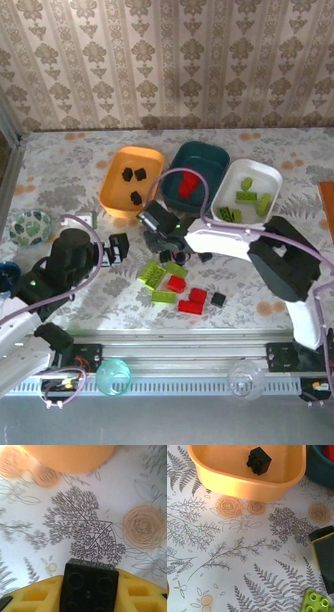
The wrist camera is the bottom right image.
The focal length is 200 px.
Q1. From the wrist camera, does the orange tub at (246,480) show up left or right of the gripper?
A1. left

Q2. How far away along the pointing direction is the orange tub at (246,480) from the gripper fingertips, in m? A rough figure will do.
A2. roughly 0.17 m

